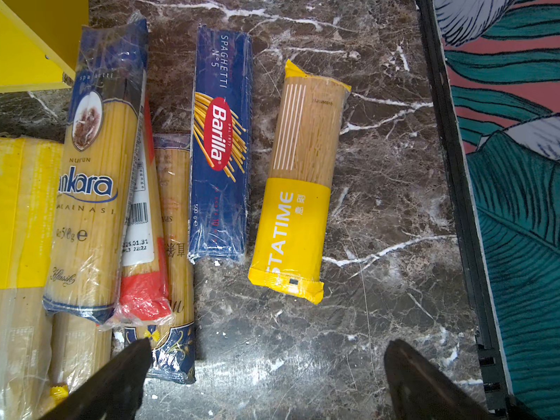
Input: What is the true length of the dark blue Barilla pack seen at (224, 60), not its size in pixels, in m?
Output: 0.262
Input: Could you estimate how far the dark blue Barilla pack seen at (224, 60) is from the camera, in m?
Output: 0.285
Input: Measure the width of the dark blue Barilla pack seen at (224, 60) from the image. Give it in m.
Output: 0.068
